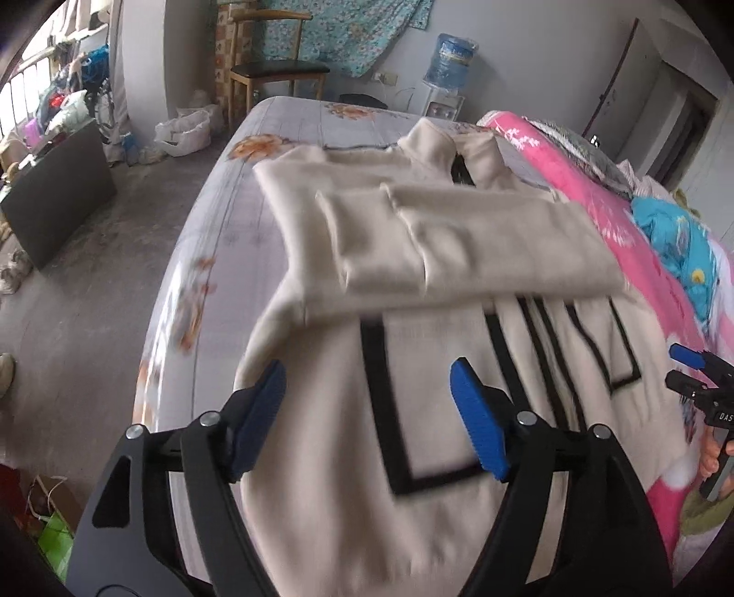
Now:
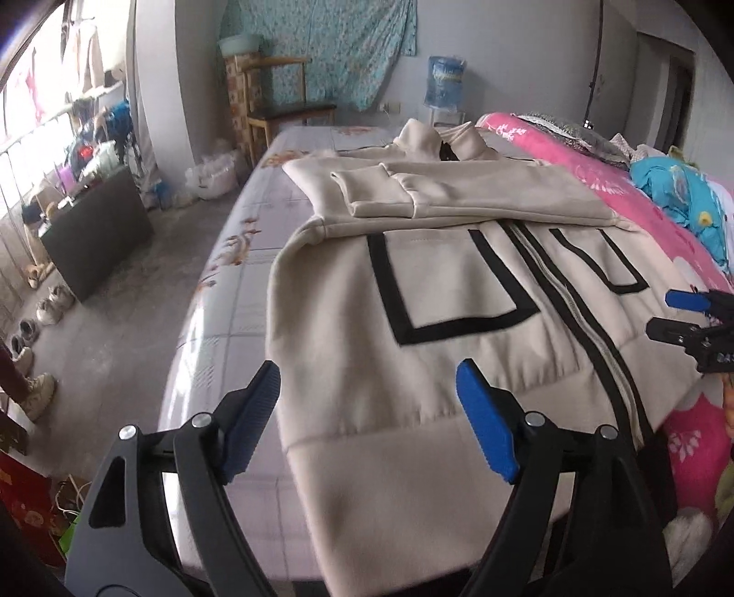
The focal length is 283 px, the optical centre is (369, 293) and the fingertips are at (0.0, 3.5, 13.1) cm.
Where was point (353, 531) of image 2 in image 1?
out of view
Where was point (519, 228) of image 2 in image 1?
[537, 306]
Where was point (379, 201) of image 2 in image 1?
[380, 263]
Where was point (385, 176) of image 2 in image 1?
[388, 212]
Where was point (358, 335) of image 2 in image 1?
[351, 496]
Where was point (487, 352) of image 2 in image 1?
[485, 503]
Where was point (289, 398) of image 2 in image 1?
[280, 567]
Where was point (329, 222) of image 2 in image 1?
[311, 300]
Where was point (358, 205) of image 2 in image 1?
[352, 271]
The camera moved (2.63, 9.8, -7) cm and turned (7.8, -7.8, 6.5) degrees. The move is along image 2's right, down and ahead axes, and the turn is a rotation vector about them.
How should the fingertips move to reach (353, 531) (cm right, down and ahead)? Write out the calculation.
Same point in image 1: out of view, so can't triangulate
Estimated depth ≈ 10.2 cm
Right of the camera ≈ -0.8 cm
Down from the camera ≈ 11.8 cm
Offset = (right, down, depth) - fingertips = (-0.8, 11.8, 10.2) - (0.0, 3.5, 13.1) = (-0.8, 8.3, -2.9) cm
Between the fingers? no
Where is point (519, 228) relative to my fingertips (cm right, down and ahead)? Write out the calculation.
Same point in image 1: (537, 306)
Lens distortion: too large to triangulate
Estimated depth ≈ 28.7 cm
Right of the camera ≈ 17.4 cm
Down from the camera ≈ -7.5 cm
Offset = (right, down, depth) - fingertips = (17.4, -7.5, 28.7) - (0.0, 3.5, 13.1) = (17.4, -11.0, 15.6) cm
Between the fingers? no
